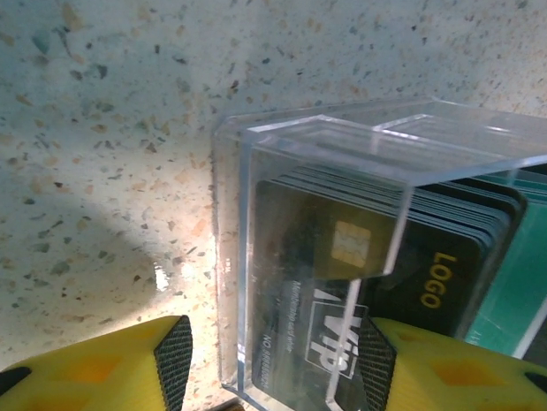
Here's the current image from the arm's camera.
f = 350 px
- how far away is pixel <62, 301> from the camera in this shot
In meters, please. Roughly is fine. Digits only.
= 0.08
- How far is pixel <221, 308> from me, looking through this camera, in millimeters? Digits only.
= 116
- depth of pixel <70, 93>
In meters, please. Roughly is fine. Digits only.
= 0.07
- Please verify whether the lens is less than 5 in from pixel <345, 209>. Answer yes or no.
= Yes.
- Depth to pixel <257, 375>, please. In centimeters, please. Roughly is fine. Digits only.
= 13
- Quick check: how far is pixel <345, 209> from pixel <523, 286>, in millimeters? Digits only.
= 66
